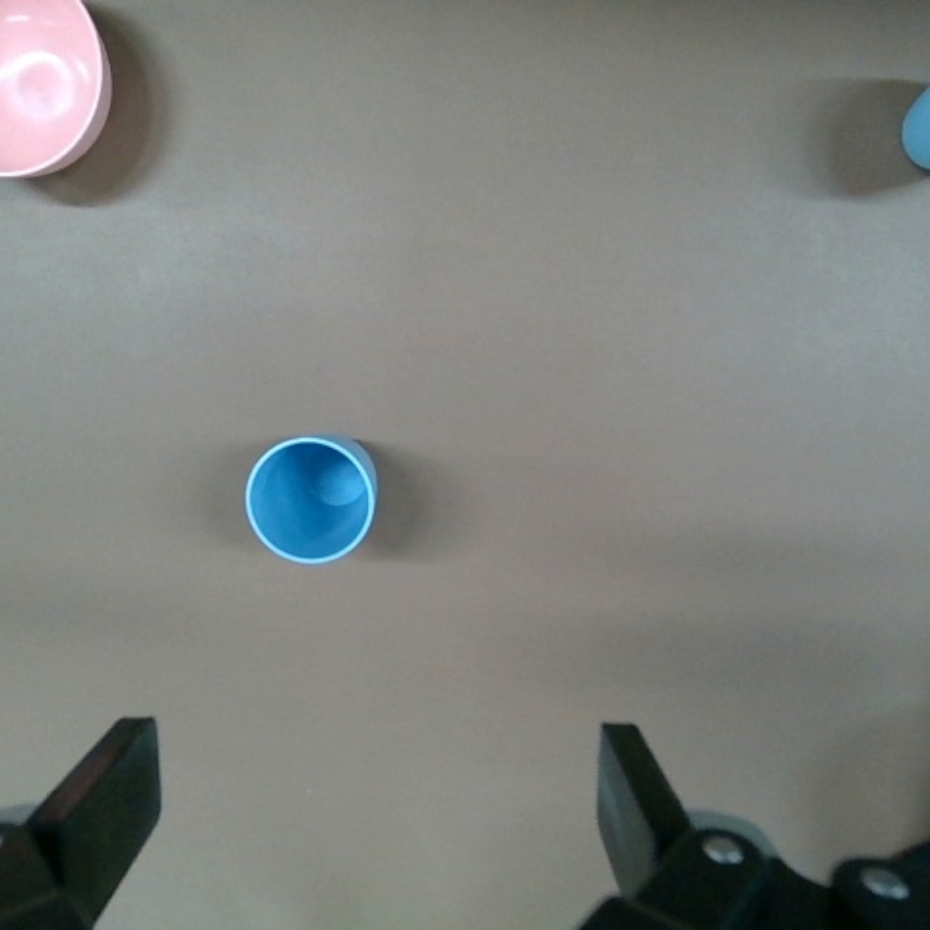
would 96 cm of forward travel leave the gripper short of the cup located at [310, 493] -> no
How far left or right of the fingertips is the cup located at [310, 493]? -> 0.078 m left
